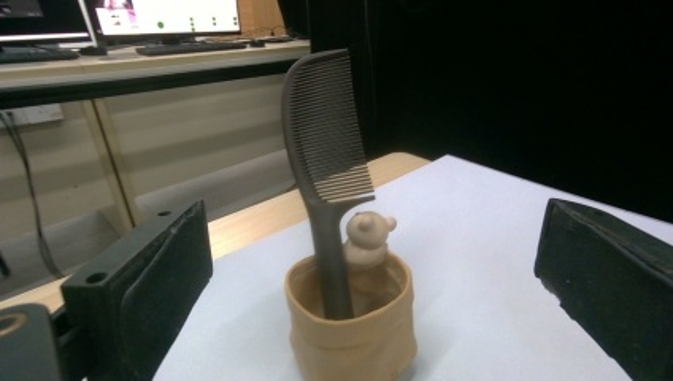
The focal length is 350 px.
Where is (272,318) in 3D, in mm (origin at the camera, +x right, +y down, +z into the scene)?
(-52, 102, 275)

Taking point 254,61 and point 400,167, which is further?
point 254,61

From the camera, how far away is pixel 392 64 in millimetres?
1142

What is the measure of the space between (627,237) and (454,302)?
9.52 inches

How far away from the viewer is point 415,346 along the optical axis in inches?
9.05

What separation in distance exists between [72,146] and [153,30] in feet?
1.980

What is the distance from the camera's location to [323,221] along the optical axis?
0.217 m

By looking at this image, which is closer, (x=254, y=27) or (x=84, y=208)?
(x=84, y=208)

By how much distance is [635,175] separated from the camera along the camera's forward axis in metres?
0.660

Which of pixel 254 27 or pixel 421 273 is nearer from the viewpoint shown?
pixel 421 273

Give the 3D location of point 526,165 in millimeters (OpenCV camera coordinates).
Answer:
(459, -60, 831)

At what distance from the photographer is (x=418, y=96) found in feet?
3.552

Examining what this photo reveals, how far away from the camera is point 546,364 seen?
0.784ft

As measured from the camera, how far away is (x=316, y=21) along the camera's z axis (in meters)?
1.215

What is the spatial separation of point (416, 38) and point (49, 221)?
1329 mm

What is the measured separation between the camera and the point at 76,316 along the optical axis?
56 mm

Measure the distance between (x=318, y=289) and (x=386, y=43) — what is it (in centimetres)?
108.8

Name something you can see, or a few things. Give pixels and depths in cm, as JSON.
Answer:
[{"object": "tan pouch", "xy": [353, 326], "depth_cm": 17.8}, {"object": "dark comb", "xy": [327, 159], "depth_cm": 22.3}]
